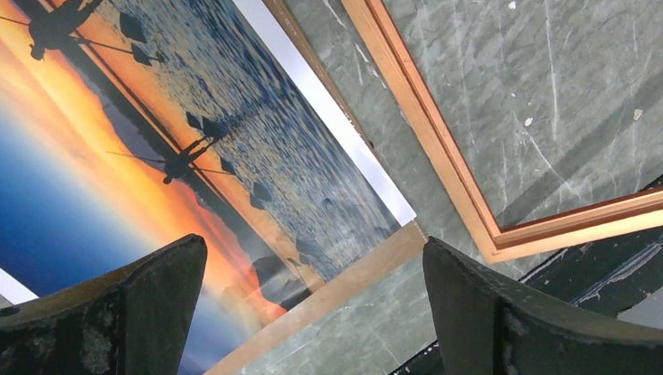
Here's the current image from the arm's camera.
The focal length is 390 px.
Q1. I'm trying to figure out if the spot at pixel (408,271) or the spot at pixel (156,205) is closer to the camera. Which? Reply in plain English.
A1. Measured from the camera, the closer of the spot at pixel (408,271) and the spot at pixel (156,205) is the spot at pixel (156,205).

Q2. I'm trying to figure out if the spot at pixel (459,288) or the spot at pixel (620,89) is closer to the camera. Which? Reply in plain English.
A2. Measured from the camera, the closer of the spot at pixel (459,288) and the spot at pixel (620,89) is the spot at pixel (459,288).

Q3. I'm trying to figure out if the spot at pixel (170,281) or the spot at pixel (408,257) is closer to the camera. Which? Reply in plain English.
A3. Measured from the camera, the closer of the spot at pixel (170,281) and the spot at pixel (408,257) is the spot at pixel (170,281).

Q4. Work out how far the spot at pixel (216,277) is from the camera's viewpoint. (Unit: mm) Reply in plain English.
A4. From where the picture was taken, the spot at pixel (216,277) is about 329 millimetres away.

